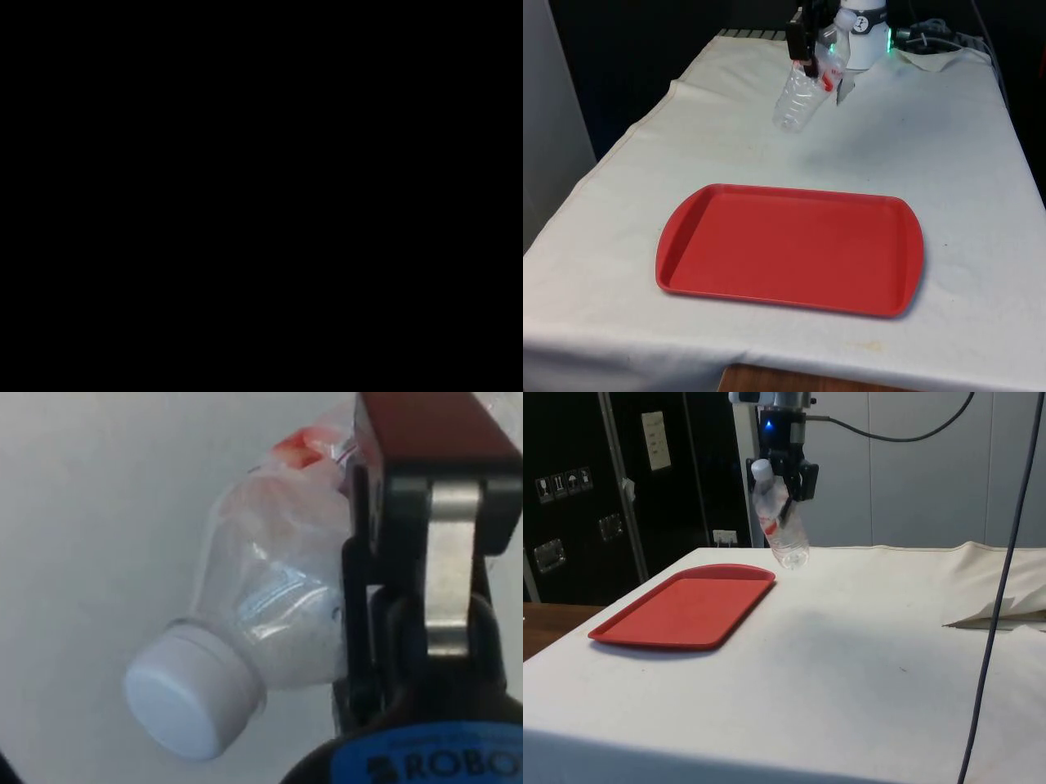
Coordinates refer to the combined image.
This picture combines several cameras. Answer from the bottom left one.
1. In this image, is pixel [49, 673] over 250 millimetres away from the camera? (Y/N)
Y
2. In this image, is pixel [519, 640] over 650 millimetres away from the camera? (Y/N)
N
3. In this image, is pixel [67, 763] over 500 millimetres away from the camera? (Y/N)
Y
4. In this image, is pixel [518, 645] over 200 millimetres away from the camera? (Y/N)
Y
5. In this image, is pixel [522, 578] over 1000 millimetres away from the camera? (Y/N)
N
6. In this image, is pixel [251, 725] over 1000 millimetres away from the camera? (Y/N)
N
